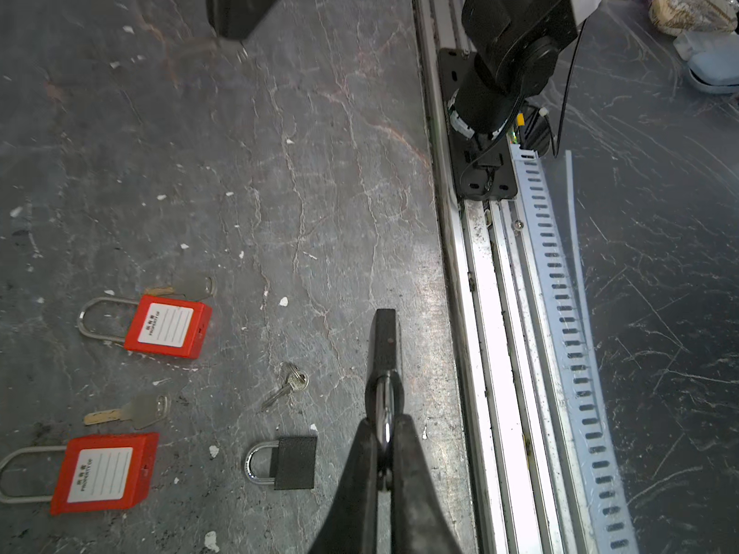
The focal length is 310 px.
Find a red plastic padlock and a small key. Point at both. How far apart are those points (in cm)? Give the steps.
Red plastic padlock: at (169, 324), depth ~ 23.1 cm
Small key: at (145, 410), depth ~ 22.6 cm
Offset in the image plane ~ 6.0 cm
Depth offset = 23.1 - 22.6 = 0.5 cm
Distance = sqrt(offset in the image plane**2 + depth offset**2) = sqrt(6.0**2 + 0.5**2) = 6.0 cm
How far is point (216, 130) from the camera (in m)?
0.311
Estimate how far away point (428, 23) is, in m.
0.412
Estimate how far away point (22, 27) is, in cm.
30.8
